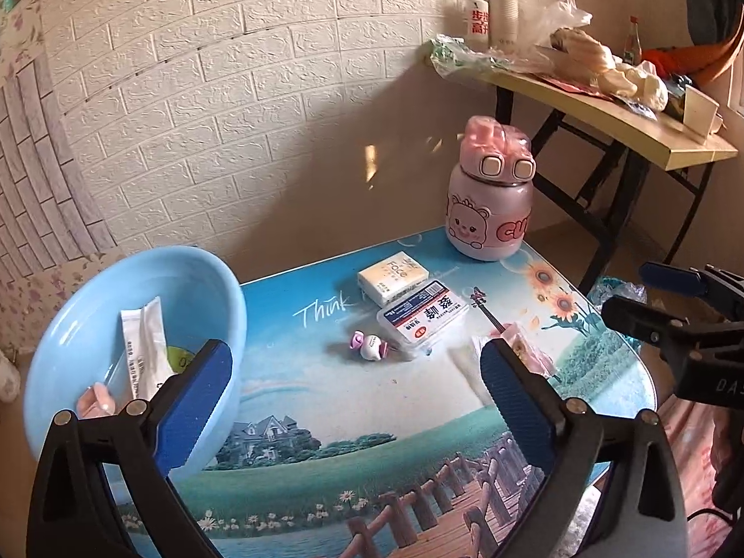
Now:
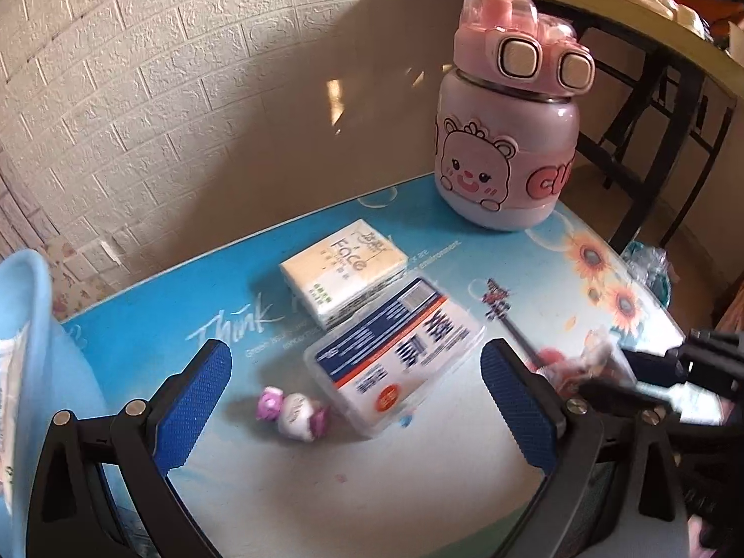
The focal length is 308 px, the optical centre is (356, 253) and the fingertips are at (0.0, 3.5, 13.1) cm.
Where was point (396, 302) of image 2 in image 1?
[423, 291]
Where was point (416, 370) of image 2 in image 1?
[434, 320]
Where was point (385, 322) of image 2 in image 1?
[418, 300]
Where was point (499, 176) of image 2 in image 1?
[480, 228]
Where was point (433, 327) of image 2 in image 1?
[442, 302]
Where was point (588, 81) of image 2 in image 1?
[531, 174]
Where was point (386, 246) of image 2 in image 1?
[417, 265]
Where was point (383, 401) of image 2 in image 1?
[418, 333]
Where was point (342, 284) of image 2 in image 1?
[394, 283]
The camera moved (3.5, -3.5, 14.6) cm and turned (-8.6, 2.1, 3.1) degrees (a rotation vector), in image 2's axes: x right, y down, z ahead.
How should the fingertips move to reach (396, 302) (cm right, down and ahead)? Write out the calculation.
Same point in image 1: (423, 291)
Lens distortion: small
With the camera's turn undone = (423, 291) rotated by (8.6, -2.1, -3.1) degrees = (412, 241)
Shift in y = 241 − 302 = -61 px
Pixels from centre = 241 − 253 = -12 px
Depth = (focal length × move down − pixels from centre × move ahead) / shift = (308 × (-3.5) − (-12) × 14.6) / (-61) = (-1078 − (-175.2)) / (-61) = -902.8 / (-61) = 14.8 cm
Right of the camera = (x − centre x) × depth / focal length = (396 − 356) × 14.8 / 308 = 1.9 cm
Down from the camera = (y − centre y) × depth / focal length = (302 − 253) × 14.8 / 308 = 2.4 cm
From the fingertips = (right, down, depth) − fingertips = (1.9, 2.4, 14.8) − (0.0, 3.5, 13.1) = (1.9, -1.1, 1.7) cm
Between the fingers? no
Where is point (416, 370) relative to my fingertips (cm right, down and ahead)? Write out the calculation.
Same point in image 1: (434, 320)
Lens distortion: small
With the camera's turn undone = (434, 320) rotated by (8.6, -2.1, -3.1) degrees = (423, 269)
Shift in y = 269 − 370 = -101 px
Pixels from centre = 269 − 253 = 16 px
Depth = (focal length × move down − pixels from centre × move ahead) / shift = (308 × (-3.5) − 16 × 14.6) / (-101) = (-1078 − 233.6) / (-101) = -1311.6 / (-101) = 13.0 cm
Right of the camera ≈ 2.7 cm
Down from the camera ≈ 5.3 cm
From the fingertips = (right, down, depth) − fingertips = (2.7, 5.3, 13.0) − (0.0, 3.5, 13.1) = (2.7, 1.8, -0.1) cm
Between the fingers? maybe
